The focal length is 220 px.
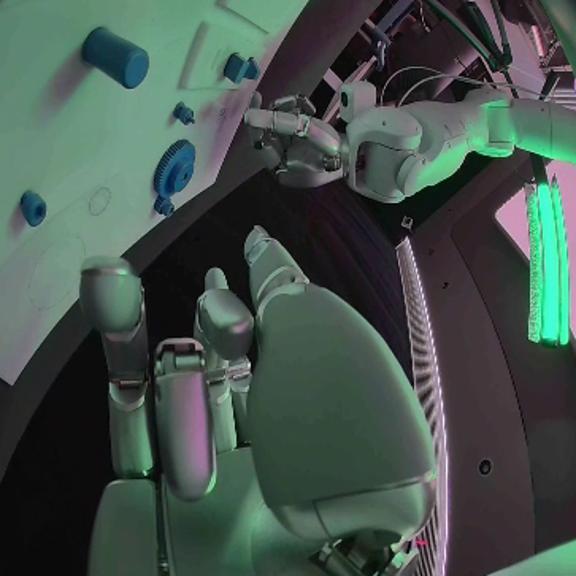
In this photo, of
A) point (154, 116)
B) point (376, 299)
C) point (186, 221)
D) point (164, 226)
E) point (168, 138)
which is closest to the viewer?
point (154, 116)

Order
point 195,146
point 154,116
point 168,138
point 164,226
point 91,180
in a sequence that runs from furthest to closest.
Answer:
1. point 164,226
2. point 195,146
3. point 168,138
4. point 154,116
5. point 91,180

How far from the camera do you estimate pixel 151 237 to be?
289 millimetres

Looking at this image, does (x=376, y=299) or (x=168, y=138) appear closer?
(x=168, y=138)

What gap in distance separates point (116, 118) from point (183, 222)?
28.7cm

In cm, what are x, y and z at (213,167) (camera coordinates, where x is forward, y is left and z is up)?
(34.1, 12.6, 17.1)

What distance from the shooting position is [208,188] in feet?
1.316

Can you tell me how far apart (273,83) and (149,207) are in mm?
277

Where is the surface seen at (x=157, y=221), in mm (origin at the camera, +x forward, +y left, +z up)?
(258, 177, 78)

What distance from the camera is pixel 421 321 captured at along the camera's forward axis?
214.1 centimetres

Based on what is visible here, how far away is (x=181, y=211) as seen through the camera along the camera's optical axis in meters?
0.346

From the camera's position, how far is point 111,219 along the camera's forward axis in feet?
0.537

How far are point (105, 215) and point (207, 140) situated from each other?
0.536 ft

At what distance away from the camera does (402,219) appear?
288.1 cm

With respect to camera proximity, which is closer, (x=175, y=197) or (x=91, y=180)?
(x=91, y=180)

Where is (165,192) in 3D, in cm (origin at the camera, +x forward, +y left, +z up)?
(21.6, 13.9, 9.2)

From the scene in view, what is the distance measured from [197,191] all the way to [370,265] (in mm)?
1784

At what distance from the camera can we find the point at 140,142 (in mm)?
145

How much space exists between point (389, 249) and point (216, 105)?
9.338 feet

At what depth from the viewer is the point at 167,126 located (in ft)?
0.549

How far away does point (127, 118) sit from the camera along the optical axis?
0.382 feet

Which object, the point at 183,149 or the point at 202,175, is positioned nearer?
the point at 183,149

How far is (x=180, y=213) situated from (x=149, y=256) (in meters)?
0.080
